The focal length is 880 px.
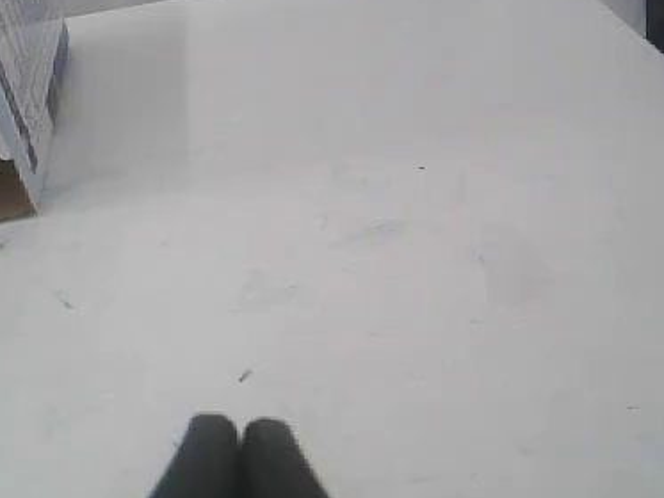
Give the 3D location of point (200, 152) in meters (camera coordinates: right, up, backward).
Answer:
(-0.075, 0.055, -0.492)

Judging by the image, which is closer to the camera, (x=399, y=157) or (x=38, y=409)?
(x=38, y=409)

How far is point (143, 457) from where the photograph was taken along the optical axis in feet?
1.05

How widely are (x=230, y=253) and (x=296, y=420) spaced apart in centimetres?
11.1

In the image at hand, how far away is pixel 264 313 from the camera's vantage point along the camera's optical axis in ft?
1.24

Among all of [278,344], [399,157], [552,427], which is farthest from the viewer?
[399,157]

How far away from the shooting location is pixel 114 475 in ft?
1.03

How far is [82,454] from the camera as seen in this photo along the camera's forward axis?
12.71 inches

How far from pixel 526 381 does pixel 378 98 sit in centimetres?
23.5

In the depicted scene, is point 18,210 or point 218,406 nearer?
point 218,406

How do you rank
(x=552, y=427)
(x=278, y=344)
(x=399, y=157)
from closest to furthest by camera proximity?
(x=552, y=427) → (x=278, y=344) → (x=399, y=157)

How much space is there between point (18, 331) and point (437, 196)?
0.21 meters

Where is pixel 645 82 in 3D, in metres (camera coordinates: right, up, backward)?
(0.169, 0.091, -0.502)

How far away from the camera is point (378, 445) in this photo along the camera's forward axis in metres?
0.32

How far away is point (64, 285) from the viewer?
0.41 m

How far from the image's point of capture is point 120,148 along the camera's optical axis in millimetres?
504

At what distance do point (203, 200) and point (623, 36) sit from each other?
27.7 centimetres

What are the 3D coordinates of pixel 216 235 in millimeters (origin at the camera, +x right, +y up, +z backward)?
(-57, 7, -426)

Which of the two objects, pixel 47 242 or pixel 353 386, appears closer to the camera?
pixel 353 386

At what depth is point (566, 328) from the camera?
355 mm

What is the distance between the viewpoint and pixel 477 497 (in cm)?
29.6

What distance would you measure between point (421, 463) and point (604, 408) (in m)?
0.07

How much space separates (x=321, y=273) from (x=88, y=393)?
11.6cm
